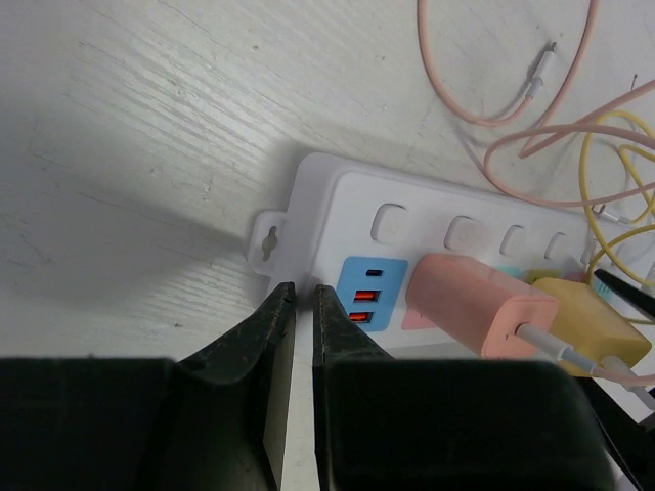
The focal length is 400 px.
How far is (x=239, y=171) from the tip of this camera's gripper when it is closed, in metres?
0.052

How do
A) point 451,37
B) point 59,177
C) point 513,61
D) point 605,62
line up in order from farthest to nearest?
point 605,62, point 513,61, point 451,37, point 59,177

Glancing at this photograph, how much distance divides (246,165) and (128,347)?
0.084m

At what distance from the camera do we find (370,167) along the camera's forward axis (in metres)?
0.148

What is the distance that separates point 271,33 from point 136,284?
0.102 meters

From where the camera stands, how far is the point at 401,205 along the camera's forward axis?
15.7 centimetres

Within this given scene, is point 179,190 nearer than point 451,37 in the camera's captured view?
Yes

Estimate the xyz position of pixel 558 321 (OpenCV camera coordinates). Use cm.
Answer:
(11.7, 3.5, 19.5)

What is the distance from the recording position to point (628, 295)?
0.219 metres

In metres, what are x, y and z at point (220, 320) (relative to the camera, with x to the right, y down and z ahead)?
(-0.042, 0.030, 0.171)

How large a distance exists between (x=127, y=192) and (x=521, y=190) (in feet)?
0.704

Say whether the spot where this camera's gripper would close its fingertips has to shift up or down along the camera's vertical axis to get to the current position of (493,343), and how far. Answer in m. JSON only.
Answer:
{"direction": "down", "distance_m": 0.019}

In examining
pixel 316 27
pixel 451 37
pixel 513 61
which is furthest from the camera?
pixel 513 61

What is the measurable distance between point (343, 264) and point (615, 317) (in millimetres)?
146

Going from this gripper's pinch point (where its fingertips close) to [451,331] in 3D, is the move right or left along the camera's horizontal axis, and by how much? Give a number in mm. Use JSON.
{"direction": "right", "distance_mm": 58}

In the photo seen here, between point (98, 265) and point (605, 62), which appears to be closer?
point (98, 265)

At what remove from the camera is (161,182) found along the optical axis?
139mm

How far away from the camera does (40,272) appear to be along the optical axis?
0.131 m

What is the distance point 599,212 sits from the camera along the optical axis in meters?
0.290

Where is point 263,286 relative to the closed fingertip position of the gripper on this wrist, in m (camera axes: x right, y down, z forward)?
(-0.019, 0.000, 0.026)

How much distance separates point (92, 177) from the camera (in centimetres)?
12.8

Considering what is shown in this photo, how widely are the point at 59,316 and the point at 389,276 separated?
124mm

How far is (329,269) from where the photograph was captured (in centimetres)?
15.0

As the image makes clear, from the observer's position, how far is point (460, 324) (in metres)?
0.157

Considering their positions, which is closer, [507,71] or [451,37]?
[451,37]

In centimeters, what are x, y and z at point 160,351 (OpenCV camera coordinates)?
(-6.5, 4.1, 16.2)

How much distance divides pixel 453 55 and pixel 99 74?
144 millimetres
